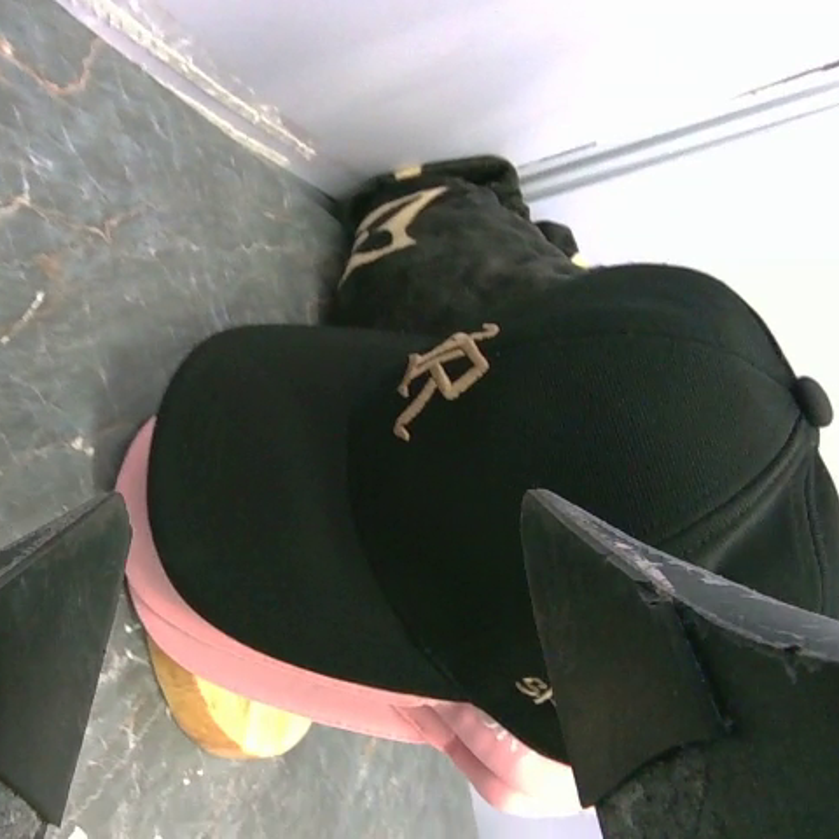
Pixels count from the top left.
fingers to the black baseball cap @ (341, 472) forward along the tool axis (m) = 0.064
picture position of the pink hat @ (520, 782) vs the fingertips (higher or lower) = lower
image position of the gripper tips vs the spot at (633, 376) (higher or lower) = lower
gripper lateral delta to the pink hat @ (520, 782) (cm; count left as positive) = -6.7
